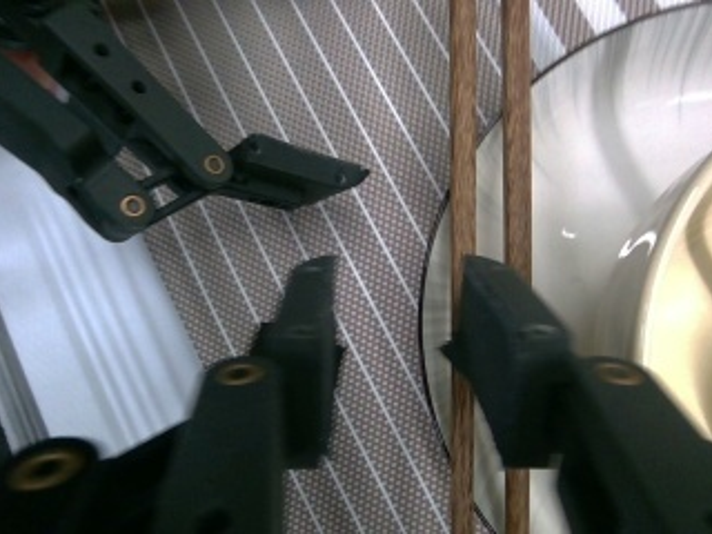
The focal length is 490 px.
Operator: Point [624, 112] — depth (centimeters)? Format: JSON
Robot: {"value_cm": 14.8}
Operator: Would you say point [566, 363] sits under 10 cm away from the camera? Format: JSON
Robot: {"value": true}
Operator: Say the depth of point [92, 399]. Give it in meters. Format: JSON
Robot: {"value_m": 0.175}
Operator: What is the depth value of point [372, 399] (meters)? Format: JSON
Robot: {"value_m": 0.163}
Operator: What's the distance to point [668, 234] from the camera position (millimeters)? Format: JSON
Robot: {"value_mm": 86}
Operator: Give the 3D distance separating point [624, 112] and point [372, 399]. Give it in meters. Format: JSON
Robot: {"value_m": 0.122}
